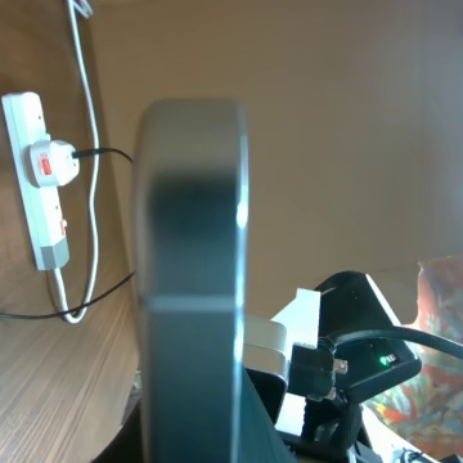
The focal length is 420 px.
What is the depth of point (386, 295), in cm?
92.1
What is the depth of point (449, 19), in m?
0.779
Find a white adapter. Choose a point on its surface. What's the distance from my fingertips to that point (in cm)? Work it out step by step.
Where the fingertips would meet: at (201, 380), depth ≈ 9.5 cm
White adapter: at (45, 161), depth ≈ 44.1 cm
Ahead = object depth - fingertip depth = 44.1 - 9.5 = 34.6 cm
Right of the fingertips ≈ -16.9 cm
Down from the fingertips ≈ -10.9 cm
Total distance = √(ahead² + right² + down²) = √(34.6² + (-16.9)² + (-10.9)²) = 40.0 cm
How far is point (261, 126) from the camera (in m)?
0.826
